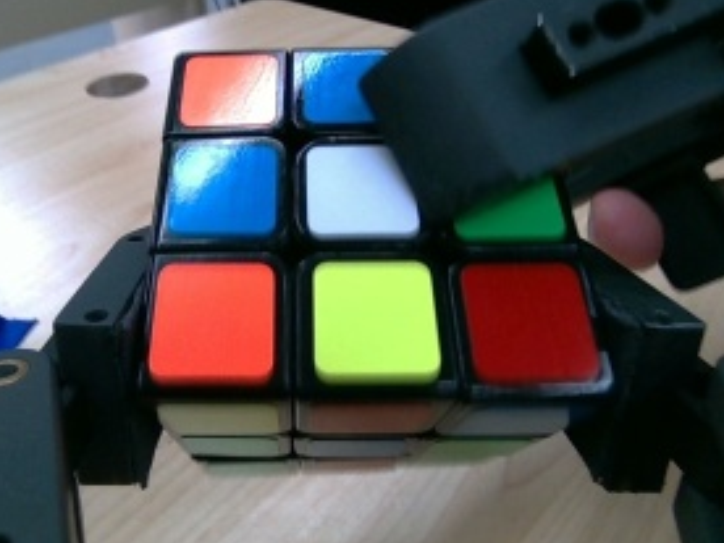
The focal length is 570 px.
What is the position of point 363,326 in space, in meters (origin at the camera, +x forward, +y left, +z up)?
(0.067, 0.000, -0.006)

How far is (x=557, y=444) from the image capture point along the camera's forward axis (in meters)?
0.206

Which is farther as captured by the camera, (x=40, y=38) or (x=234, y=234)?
(x=40, y=38)

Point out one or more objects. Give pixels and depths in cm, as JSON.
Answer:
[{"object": "puzzle cube", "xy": [363, 266], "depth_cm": 7.1}]

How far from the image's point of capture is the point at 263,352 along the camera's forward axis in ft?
0.215

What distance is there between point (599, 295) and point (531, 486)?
13.6 cm

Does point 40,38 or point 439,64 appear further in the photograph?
point 40,38

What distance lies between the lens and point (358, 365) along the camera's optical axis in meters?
0.066

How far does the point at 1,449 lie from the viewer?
0.052m

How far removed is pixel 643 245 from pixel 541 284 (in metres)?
0.087

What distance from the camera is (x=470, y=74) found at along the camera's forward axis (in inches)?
2.90

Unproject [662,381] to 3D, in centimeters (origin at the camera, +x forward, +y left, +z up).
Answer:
(7.2, -3.5, -1.3)

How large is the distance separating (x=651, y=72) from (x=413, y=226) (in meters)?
0.036

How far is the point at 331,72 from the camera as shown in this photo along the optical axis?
8.0cm

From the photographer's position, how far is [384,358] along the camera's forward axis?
0.066 meters

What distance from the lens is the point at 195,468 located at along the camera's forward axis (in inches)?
7.40

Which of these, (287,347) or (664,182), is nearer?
(287,347)
